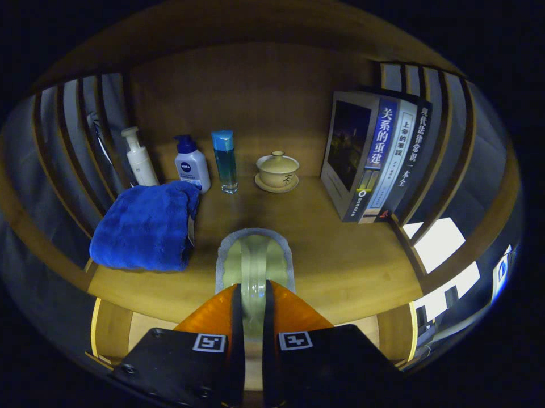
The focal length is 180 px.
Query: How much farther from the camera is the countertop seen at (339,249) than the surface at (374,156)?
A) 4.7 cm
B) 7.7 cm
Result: A) 4.7 cm
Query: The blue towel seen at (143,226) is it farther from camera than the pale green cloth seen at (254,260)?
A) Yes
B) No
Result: A) Yes
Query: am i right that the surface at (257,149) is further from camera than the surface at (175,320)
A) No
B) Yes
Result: B) Yes
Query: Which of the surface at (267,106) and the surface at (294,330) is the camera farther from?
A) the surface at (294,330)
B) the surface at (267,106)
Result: B) the surface at (267,106)
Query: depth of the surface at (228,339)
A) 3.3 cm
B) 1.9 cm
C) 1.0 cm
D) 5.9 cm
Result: D) 5.9 cm
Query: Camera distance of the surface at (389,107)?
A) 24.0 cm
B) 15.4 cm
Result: B) 15.4 cm
